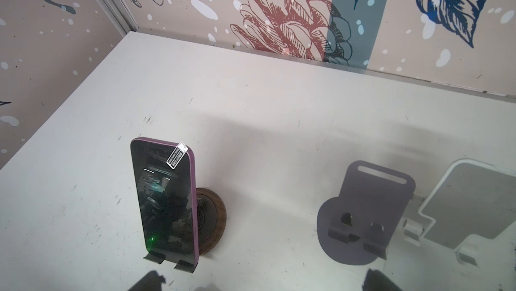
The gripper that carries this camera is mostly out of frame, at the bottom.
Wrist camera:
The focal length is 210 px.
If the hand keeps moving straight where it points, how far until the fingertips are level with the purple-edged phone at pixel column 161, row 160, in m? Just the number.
0.127
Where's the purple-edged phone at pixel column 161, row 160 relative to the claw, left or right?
left
